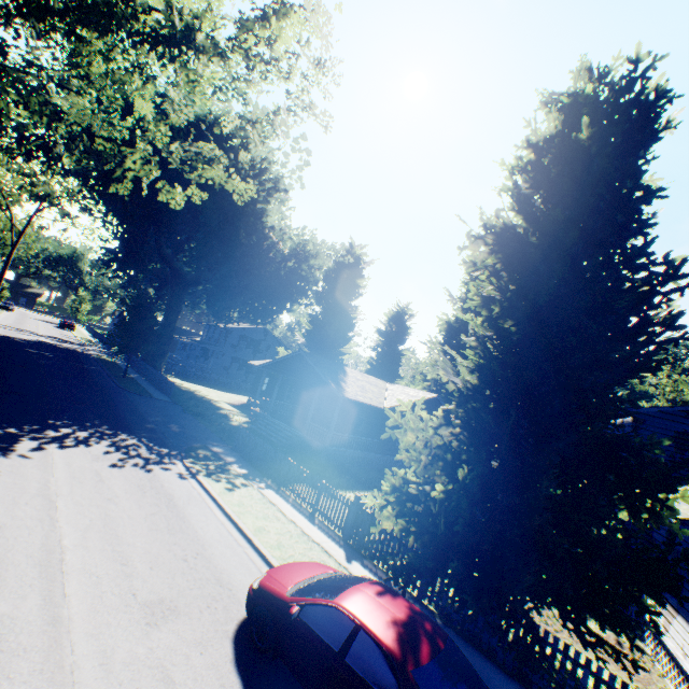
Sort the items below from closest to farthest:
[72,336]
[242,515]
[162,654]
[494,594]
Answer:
[162,654] < [494,594] < [242,515] < [72,336]

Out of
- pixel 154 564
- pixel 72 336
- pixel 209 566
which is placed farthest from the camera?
pixel 72 336

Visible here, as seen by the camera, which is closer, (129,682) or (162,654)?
(129,682)

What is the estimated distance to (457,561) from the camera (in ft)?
24.2

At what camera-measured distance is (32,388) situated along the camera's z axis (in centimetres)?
1852

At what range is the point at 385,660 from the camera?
503cm

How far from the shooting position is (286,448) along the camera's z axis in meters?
23.1

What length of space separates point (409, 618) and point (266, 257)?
33.9m

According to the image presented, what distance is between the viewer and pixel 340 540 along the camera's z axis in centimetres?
1159

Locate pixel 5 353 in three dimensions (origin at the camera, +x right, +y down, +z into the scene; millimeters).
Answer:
(-24724, 668, 25156)

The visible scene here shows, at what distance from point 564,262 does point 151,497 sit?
13.0 meters

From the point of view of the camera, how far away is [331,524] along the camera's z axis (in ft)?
41.3

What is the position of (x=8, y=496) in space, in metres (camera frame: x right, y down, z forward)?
(-8.30, 3.76, 8.50)

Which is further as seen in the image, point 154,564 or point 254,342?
point 254,342

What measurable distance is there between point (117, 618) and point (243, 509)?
5.66 meters

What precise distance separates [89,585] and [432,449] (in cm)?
796

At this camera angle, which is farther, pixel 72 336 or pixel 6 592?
pixel 72 336

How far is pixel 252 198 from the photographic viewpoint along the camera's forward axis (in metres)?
34.5

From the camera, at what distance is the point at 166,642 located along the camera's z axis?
589 centimetres

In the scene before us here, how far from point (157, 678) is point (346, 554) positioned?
639 cm

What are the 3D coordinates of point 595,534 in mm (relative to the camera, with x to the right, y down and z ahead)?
(4600, 3477, 6305)

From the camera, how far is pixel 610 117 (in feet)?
28.7

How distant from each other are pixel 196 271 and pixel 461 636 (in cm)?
3119
